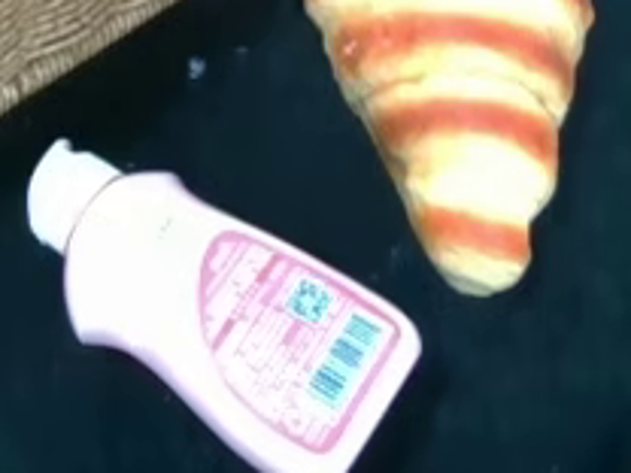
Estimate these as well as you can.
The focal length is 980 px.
The z-distance from the camera to the pink plastic bottle @ <216, 316> is 25.0 centimetres.
The distance between the lens and the surface at <532, 471> is 27.6 centimetres.
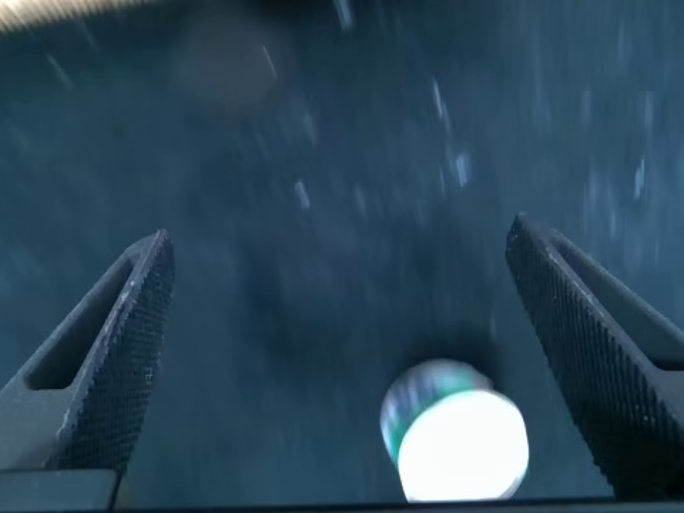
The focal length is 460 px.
The z-distance from the camera to the can @ <455, 442> is 22.6 centimetres.
The distance between the lens and the surface at <499, 386> is 26.6 centimetres.
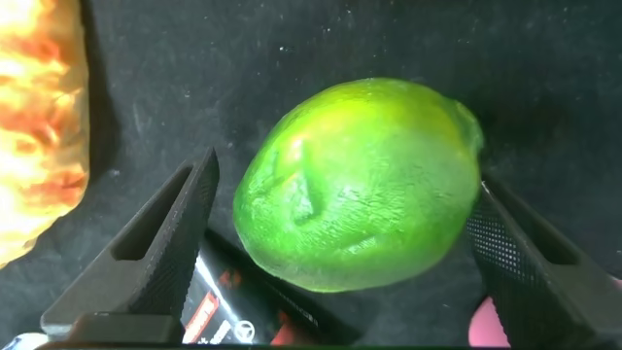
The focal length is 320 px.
The z-distance from the camera to the lime @ <360, 185> is 7.5 centimetres.
The distance between the lens and the surface at <224, 305> is 14.8 centimetres.
